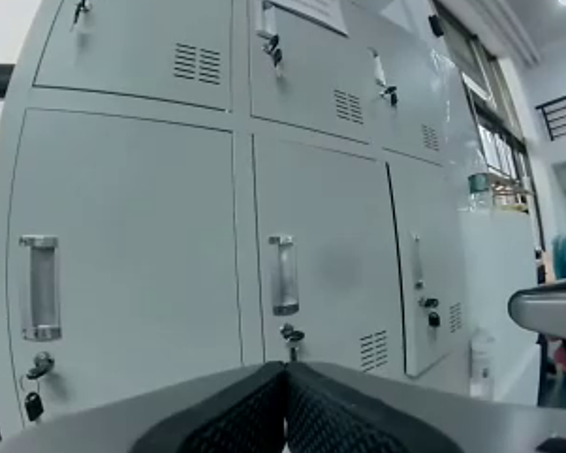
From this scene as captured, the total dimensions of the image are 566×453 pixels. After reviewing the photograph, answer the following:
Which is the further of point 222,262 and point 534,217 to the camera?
point 534,217

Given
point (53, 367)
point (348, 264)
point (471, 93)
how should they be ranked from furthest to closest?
point (471, 93) > point (348, 264) > point (53, 367)

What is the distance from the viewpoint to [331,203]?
44.2 centimetres

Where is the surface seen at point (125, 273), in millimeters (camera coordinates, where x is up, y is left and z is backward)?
(-50, 168, -277)

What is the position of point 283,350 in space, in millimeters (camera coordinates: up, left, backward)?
(-166, 0, -360)

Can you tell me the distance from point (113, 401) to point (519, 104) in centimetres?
675.4

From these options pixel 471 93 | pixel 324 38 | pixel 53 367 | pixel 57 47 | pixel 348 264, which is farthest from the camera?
pixel 471 93

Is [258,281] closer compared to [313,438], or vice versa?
[313,438]

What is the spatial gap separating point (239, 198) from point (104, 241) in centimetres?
17.0

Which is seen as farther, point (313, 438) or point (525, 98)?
point (525, 98)

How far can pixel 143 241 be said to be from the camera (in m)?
0.292

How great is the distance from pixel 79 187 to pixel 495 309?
2.842ft

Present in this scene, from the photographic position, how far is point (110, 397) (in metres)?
0.246

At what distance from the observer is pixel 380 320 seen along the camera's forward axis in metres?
0.462

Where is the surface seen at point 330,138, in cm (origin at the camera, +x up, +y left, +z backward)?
(14.9, -7.9, -46.3)

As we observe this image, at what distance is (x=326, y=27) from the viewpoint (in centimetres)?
51.5

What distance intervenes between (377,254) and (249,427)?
17.19 inches

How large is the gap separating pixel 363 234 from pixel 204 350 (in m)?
0.309

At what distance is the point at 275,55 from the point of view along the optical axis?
401mm

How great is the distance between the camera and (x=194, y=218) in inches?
12.85

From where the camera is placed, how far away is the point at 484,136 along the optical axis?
297.4cm

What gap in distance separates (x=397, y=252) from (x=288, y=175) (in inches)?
10.40

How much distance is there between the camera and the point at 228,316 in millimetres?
330
